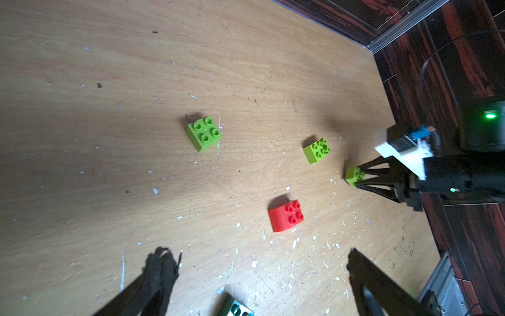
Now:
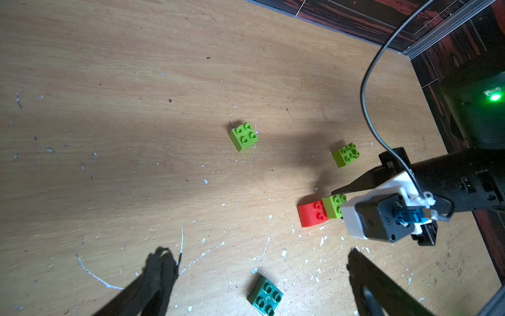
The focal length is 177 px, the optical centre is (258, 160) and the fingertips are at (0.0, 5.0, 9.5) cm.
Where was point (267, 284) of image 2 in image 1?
[236, 305]
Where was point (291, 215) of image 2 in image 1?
[261, 220]
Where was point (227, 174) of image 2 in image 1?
[184, 179]
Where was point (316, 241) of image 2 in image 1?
[288, 245]
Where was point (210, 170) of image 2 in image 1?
[161, 176]
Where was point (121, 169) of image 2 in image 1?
[19, 184]
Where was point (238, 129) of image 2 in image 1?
[196, 124]
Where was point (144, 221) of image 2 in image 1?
[61, 253]
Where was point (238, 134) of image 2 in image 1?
[196, 131]
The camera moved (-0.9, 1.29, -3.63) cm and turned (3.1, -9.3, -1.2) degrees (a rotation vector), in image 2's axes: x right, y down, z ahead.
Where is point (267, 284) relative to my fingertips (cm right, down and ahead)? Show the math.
Match in image 1: (236, 305)
Lens distortion: small
Without the rotation = (236, 305) rotated by (-3.1, 9.3, 1.2) degrees = (261, 320)
Disparity in y = 320 - 284 = 36 px
Pixels from centre = 320 - 160 = 160 px
Depth = (focal length · move down - pixels from centre · move ahead) / disparity = (177 · 1.29 - 160 · (-3.63)) / 36 = (228.33 - (-580.8)) / 36 = 809.13 / 36 = 22.5 cm
Right of the camera ≈ 1.2 cm
Down from the camera ≈ 14.8 cm
From the fingertips = (right, down, depth) - fingertips = (1.2, 14.8, 22.5) - (0.0, 5.0, 9.5) = (1.2, 9.8, 13.0) cm
If I closed now, would that point be between the fingertips? no
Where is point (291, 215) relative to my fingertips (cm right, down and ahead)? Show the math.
Match in image 1: (261, 220)
Lens distortion: small
Without the rotation = (261, 220) rotated by (-3.1, 9.3, 1.2) degrees = (289, 232)
Disparity in y = 232 - 215 = 17 px
Pixels from centre = 232 - 160 = 72 px
Depth = (focal length · move down - pixels from centre · move ahead) / disparity = (177 · 1.29 - 72 · (-3.63)) / 17 = (228.33 - (-261.36)) / 17 = 489.69 / 17 = 28.8 cm
Right of the camera ≈ 5.3 cm
Down from the camera ≈ 8.4 cm
From the fingertips = (right, down, depth) - fingertips = (5.3, 8.4, 28.8) - (0.0, 5.0, 9.5) = (5.3, 3.4, 19.3) cm
If I closed now, would that point be between the fingertips? no
